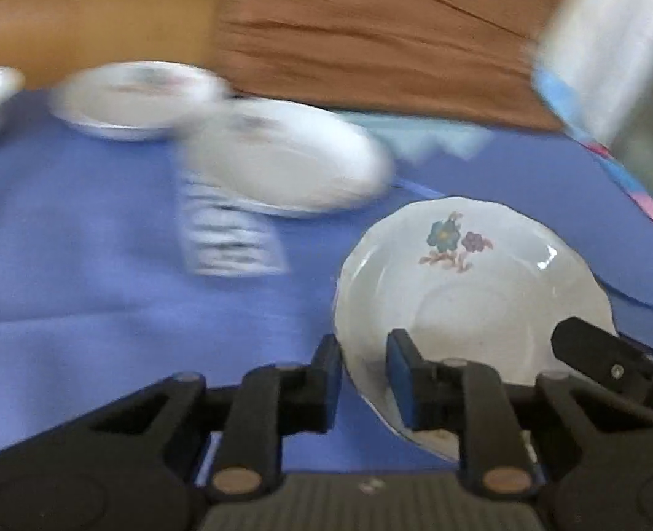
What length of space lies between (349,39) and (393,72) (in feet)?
0.171

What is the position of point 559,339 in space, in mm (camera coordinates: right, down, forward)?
(86, 29, 154)

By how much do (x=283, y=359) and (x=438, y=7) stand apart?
1.209 feet

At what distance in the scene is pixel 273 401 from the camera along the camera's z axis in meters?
0.088

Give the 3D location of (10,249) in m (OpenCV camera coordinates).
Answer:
(-0.155, -0.005, 0.184)

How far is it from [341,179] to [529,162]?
0.606 ft

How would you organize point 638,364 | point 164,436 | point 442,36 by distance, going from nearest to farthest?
1. point 164,436
2. point 638,364
3. point 442,36

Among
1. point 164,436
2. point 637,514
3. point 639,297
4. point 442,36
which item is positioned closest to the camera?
point 637,514

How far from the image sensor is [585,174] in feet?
1.183

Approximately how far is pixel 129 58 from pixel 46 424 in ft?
1.021

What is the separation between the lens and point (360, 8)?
0.363 m

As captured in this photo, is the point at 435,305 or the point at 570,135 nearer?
the point at 435,305

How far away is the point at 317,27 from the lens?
0.363 meters

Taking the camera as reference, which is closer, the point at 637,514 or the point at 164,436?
the point at 637,514

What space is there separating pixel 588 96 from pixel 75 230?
23.88 inches

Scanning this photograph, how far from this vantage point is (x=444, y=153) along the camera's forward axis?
32.7 cm

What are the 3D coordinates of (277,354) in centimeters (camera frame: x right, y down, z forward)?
(-2.0, 3.6, 18.3)

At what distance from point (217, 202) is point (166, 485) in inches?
7.68

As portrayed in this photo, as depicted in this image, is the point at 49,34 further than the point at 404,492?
Yes

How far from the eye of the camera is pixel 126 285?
18.9 cm

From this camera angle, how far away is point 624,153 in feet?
1.681

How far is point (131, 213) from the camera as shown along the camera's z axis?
0.219m

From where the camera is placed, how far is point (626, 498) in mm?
48
